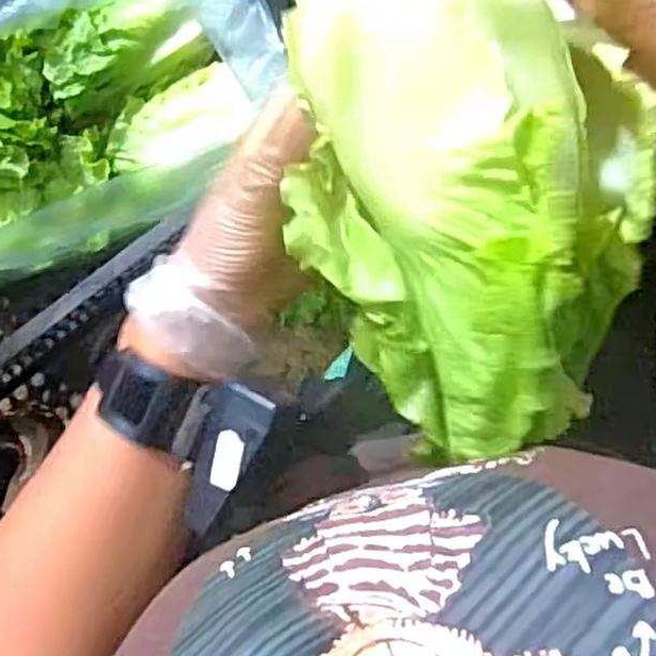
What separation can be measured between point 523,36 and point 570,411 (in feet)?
0.481

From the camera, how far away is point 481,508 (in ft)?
0.786

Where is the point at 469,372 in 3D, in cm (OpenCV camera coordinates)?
(4.7, 1.3, 27.8)

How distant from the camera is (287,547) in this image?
0.247 m

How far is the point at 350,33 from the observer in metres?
0.237

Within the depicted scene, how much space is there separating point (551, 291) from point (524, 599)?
103 mm

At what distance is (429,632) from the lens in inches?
8.57

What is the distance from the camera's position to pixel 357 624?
221mm

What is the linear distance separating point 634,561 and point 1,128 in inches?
23.09

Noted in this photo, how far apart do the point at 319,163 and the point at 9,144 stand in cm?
43.8

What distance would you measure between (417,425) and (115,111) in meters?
0.528

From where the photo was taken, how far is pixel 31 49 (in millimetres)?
648

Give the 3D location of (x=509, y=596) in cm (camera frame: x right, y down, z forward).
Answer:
(4.5, 6.9, 21.9)

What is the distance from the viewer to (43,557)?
0.330 metres

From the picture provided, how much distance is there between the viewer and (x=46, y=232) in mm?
639

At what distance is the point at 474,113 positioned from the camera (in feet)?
0.815

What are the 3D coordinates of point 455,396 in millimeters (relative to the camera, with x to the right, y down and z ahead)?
(43, 22, 283)
